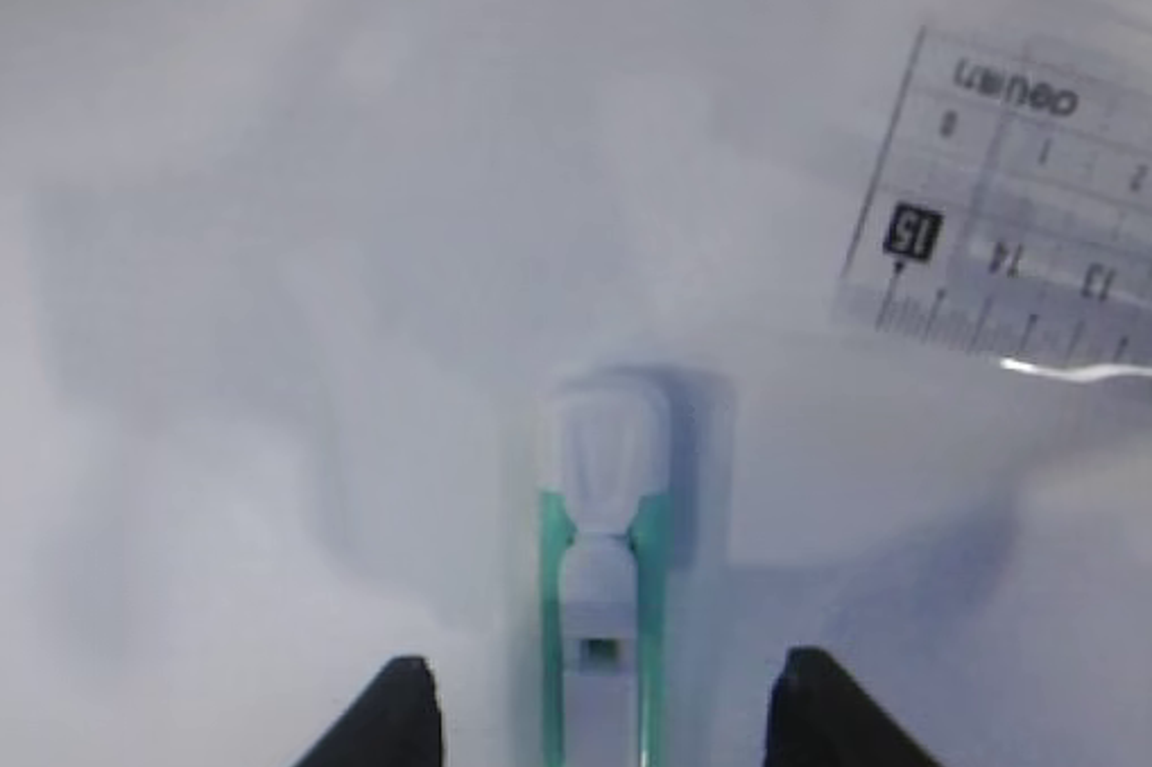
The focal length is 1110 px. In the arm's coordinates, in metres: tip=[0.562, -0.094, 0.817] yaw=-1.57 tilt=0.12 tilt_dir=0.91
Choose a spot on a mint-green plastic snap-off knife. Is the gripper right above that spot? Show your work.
Mint-green plastic snap-off knife: pixel (605, 462)
Where the gripper would land: (602, 636)
Error right in the image: about 0.000 m
Error up in the image: about 0.020 m
Image right, in the arm's axes = (cos(yaw), sin(yaw)) = (cos(-1.57), sin(-1.57)) = (0.001, -1.000)
Image up, in the arm's axes = (-sin(yaw), cos(yaw)) = (1.000, 0.001)
Move = error right * image right + error up * image up = 0.000 * (0.001, -1.000) + 0.020 * (1.000, 0.001) = (0.020, 0.000) m
Goal = tip + move = (0.562, -0.094) + (0.020, 0.000) = (0.582, -0.094) m
Distance to move = sqrt(0.020^2 + 0.000^2) = 0.02000 m
Lined up (within 0.02 m)? 0.02000 >= 0.02, so no
